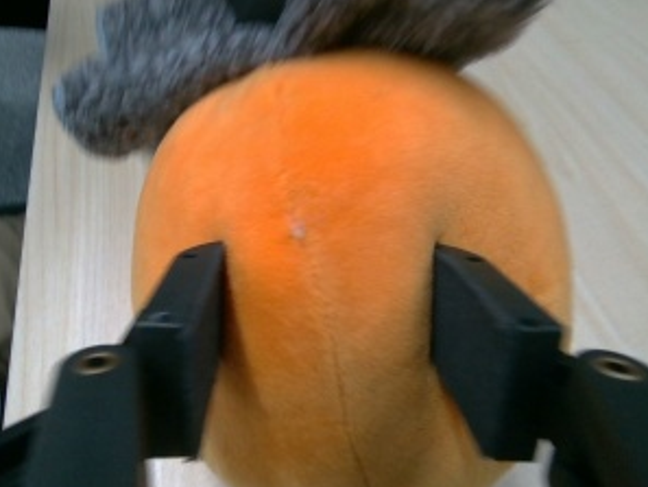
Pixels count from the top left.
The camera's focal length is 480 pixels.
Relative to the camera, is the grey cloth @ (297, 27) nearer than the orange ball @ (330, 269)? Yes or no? No.
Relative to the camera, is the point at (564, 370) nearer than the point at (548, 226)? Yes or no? Yes.
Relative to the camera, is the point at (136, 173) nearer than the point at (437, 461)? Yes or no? No.
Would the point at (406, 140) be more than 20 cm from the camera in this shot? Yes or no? No.
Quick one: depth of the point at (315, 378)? The camera is separated from the point at (315, 378) by 8.6 cm.
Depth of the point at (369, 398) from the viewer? From the lens, the point at (369, 398) is about 8.7 cm away.
